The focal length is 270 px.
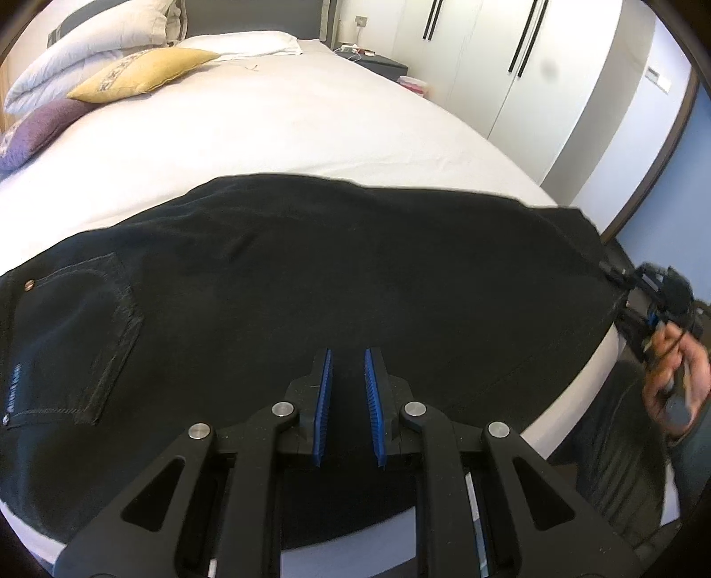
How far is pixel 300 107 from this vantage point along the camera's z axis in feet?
1.539

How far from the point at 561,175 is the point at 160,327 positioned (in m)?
1.632

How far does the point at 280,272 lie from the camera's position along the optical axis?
166 mm

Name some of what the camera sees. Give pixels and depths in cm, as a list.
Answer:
- dark nightstand (382, 67): 126.1 cm
- white bed (267, 134): 38.5 cm

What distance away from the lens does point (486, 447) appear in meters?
0.060

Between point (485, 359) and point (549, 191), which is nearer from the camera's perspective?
point (485, 359)

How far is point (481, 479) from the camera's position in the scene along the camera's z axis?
2.23 inches

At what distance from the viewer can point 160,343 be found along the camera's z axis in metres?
0.129

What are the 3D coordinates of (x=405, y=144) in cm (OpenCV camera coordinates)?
(10.9, -26.3, 42.9)

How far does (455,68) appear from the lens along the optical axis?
109.0 cm

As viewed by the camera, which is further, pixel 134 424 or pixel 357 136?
pixel 357 136

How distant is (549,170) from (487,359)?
1347 mm

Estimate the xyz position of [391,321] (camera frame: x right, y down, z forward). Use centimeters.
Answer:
(2.7, 1.6, 15.3)

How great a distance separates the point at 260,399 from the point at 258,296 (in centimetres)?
6.0

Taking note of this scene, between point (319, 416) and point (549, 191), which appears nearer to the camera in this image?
point (319, 416)

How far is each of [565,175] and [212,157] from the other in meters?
1.591

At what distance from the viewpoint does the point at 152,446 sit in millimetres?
95

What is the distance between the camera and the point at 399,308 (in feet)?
0.521
